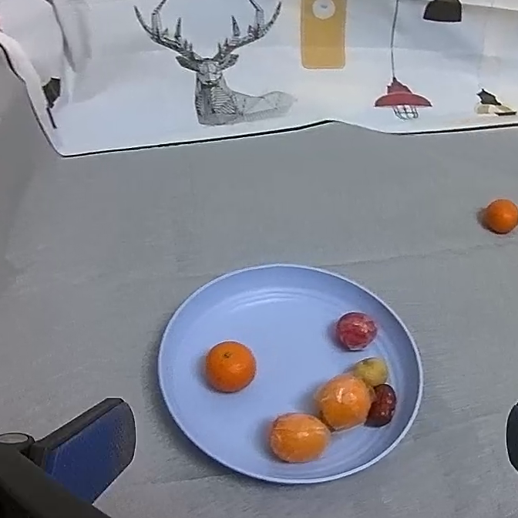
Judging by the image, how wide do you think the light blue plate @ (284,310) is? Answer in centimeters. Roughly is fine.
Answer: I'd estimate 20 cm.
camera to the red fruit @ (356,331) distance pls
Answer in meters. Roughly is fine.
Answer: Around 0.45 m.
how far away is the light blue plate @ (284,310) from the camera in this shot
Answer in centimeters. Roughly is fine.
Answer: Roughly 47 cm from the viewpoint.
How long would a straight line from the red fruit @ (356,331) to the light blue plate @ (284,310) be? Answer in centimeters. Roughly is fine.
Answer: Somewhere around 7 cm.
